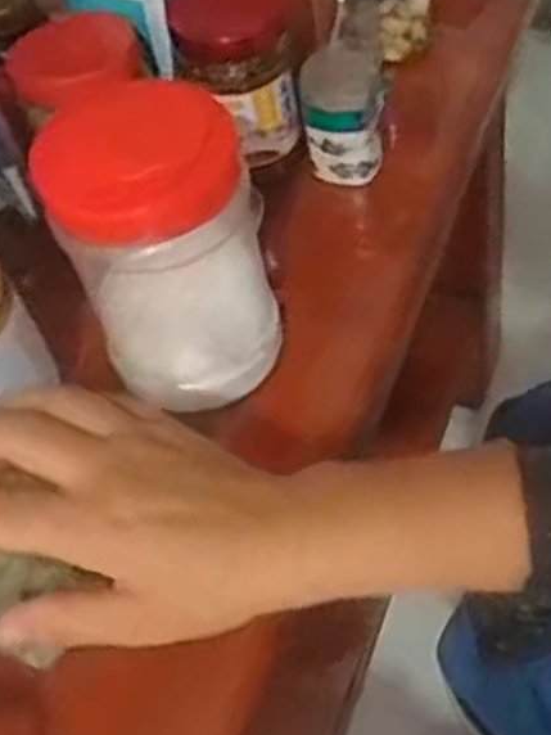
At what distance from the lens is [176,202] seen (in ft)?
1.455

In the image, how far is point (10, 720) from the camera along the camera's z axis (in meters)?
0.453

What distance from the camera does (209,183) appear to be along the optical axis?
44.9cm

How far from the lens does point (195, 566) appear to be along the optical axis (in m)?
0.388

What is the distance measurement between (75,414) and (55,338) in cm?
19.2

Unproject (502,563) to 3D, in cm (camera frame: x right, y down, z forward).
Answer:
(8.8, 7.5, 38.3)

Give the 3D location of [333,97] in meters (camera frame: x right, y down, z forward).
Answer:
(0.035, -0.160, 0.586)

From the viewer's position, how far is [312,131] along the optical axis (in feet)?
1.948

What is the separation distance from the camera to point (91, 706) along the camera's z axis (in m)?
0.463

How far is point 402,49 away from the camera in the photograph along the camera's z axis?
0.675 m

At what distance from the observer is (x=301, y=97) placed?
0.592 m

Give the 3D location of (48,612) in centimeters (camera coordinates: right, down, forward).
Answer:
(-8.3, 9.0, 40.5)

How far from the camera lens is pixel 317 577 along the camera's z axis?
15.21 inches
